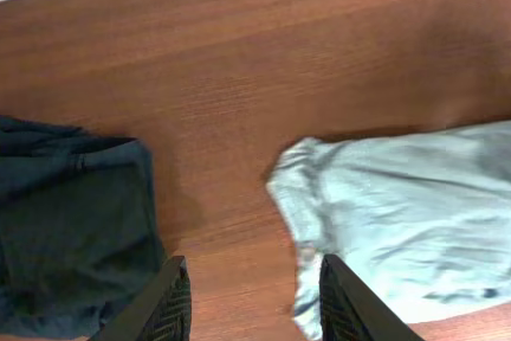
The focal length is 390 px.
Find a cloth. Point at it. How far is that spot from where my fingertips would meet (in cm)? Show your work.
Where the fingertips would meet: pixel (254, 275), depth ≈ 9.5 cm
Cloth: pixel (420, 204), depth ≈ 47.9 cm
Ahead = object depth - fingertip depth = 47.9 - 9.5 = 38.4 cm
Right of the fingertips ≈ 20.4 cm
Down from the fingertips ≈ 4.8 cm
Distance = √(ahead² + right² + down²) = √(38.4² + 20.4² + 4.8²) = 43.7 cm
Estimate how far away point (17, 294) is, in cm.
42.5
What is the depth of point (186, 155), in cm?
51.2
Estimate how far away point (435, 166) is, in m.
0.487
